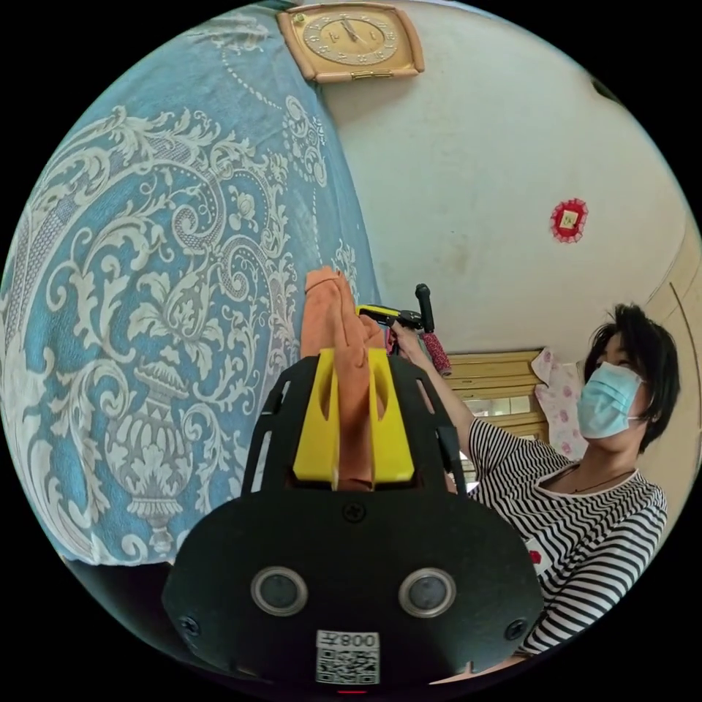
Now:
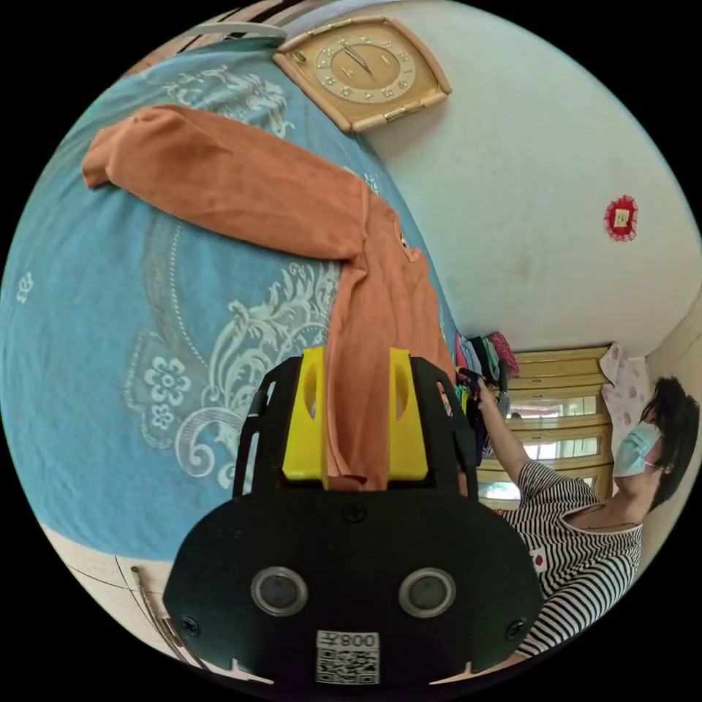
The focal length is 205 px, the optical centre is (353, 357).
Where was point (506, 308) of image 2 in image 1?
[439, 303]
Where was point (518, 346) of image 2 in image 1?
[448, 348]
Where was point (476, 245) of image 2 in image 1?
[415, 228]
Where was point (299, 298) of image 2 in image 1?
[190, 140]
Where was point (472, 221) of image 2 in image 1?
[415, 201]
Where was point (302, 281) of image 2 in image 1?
[203, 131]
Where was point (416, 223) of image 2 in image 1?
[356, 196]
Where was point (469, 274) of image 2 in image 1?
[405, 261]
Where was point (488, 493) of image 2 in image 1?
hidden
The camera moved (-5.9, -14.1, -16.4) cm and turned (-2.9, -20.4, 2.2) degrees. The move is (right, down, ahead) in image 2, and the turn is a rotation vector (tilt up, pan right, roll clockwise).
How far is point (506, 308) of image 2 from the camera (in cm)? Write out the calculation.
In image 1: (439, 303)
Lens distortion: too large to triangulate
Depth: about 131.9 cm
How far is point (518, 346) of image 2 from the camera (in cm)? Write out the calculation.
In image 1: (448, 348)
Lens distortion: too large to triangulate
Depth: about 178.7 cm
